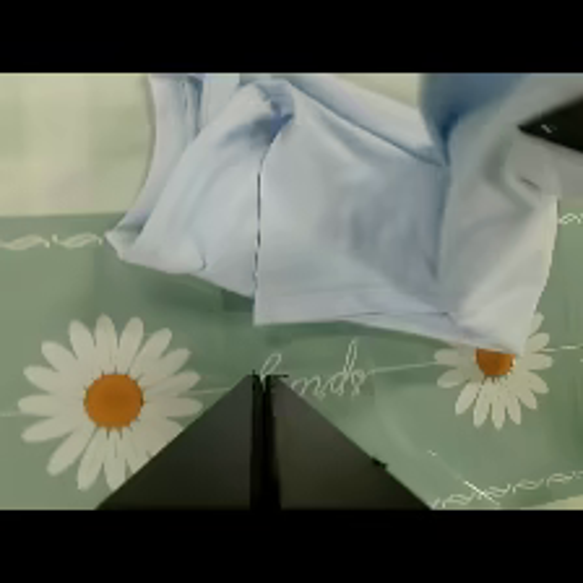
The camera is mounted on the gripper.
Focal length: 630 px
How far is pixel (313, 170) from me, looking through this camera? (Unit: centimeters)
Answer: Approximately 48.3 cm.
What's the depth to pixel (282, 219)? (Unit: centimeters)
Answer: Approximately 47.2 cm.
I want to know how far pixel (493, 368) is from the camera. (Unit: centimeters)
Answer: Approximately 52.6 cm.
What distance separates pixel (134, 199) from the camera? (Unit: centimeters)
Answer: Approximately 43.5 cm.
What depth does the camera see pixel (193, 386) at? (Unit: centimeters)
Answer: Approximately 43.9 cm.
How far from the camera would you say pixel (235, 376) is? (Unit: centimeters)
Answer: Approximately 45.0 cm.
Measure the straight-line distance from pixel (493, 368) to pixel (235, 376). (Unit: centimeters)
Answer: Approximately 22.5 cm.
